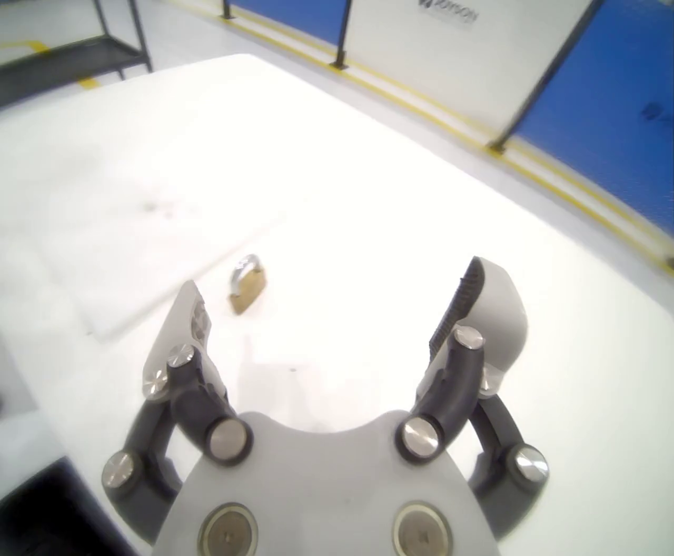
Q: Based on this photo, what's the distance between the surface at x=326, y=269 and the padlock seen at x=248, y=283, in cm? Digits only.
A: 9.4
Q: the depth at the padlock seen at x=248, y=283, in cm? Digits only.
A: 22.8
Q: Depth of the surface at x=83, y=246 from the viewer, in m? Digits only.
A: 0.249
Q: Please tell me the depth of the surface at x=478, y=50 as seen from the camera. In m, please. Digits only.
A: 1.509
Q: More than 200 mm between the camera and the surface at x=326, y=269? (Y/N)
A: Y
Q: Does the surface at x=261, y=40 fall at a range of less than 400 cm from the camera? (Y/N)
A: Y
